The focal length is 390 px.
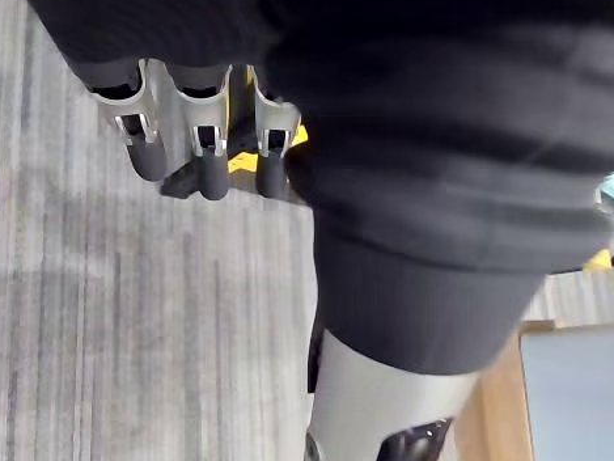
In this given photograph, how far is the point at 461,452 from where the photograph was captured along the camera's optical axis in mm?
1021

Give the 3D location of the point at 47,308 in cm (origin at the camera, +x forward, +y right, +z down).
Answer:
(52.3, -35.5, 10.7)

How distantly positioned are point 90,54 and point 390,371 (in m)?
0.091

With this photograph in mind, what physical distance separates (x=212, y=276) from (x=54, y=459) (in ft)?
1.079

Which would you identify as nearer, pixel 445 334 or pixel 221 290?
pixel 445 334

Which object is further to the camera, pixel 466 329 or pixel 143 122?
pixel 143 122

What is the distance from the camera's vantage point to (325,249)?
7.6cm

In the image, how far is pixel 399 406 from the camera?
77mm

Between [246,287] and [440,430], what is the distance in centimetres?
64.7

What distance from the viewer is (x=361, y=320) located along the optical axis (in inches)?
2.91

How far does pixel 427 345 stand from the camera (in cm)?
7.1

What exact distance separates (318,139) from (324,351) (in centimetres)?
4.6

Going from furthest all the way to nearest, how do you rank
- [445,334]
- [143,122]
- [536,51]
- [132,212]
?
1. [132,212]
2. [143,122]
3. [445,334]
4. [536,51]

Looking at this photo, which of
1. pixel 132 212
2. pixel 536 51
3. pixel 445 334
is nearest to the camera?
pixel 536 51

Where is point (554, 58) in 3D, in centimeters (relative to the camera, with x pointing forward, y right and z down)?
(4.9, 2.9, -2.0)

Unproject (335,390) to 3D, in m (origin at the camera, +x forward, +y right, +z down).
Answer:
(0.085, 0.006, 0.035)

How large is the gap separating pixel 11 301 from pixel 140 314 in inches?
6.48

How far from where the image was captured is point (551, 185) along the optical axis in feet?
0.193

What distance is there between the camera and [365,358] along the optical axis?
7.7cm

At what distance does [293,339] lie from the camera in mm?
752

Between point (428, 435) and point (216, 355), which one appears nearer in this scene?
point (428, 435)

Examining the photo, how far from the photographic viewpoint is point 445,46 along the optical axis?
0.050 meters

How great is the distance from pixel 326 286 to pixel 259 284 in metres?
0.663
